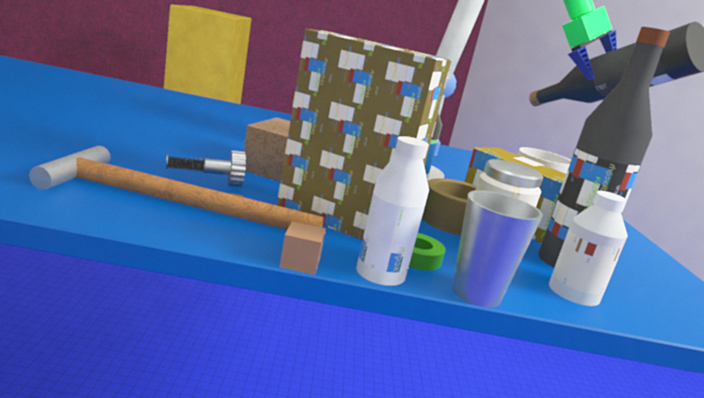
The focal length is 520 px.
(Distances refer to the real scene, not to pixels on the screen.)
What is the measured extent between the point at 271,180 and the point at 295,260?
0.268 meters

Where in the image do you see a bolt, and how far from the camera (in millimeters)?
(214,166), 682 millimeters

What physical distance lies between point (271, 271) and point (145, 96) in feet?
2.462

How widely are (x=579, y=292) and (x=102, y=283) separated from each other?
6.317ft

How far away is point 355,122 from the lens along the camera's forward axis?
588mm

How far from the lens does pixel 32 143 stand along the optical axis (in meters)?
0.707

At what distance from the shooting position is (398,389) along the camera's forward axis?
179.2 centimetres

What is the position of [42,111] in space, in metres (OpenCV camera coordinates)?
(-0.511, -0.145, 0.853)

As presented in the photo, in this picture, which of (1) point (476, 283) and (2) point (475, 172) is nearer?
(1) point (476, 283)

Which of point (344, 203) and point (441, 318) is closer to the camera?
point (441, 318)

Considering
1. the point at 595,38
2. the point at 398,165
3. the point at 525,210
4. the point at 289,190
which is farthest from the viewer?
the point at 595,38

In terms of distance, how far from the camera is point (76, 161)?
61.2 cm

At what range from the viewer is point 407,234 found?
0.511 metres

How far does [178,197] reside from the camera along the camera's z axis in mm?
601

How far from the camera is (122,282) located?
2065mm

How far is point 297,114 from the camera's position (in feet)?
2.030

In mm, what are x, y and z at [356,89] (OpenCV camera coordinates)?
(5, -122, 579)

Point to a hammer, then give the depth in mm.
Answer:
[163, 188], 601 mm

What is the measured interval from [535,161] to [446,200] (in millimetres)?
210

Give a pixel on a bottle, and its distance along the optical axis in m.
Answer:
[590, 251], 0.558 m
